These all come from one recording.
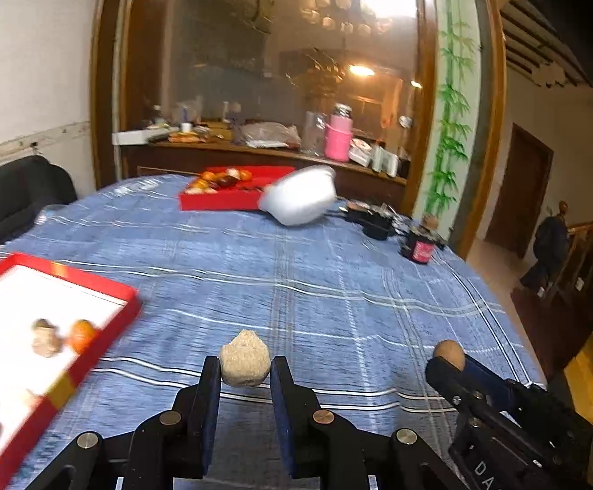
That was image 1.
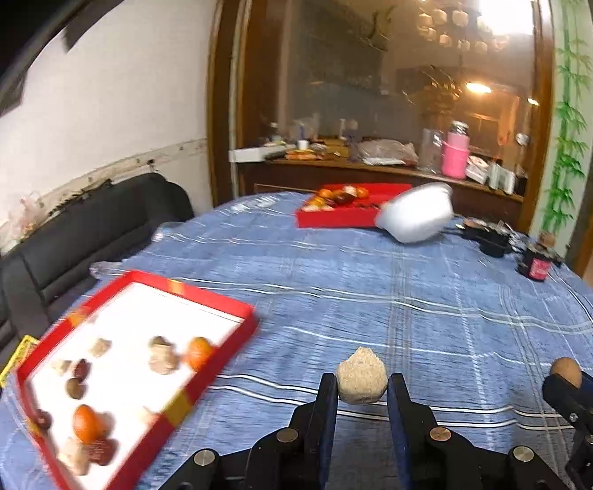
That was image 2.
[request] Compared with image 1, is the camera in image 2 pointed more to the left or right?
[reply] Left
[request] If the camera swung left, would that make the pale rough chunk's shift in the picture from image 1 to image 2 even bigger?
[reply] Yes
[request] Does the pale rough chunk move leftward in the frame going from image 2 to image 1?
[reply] Yes
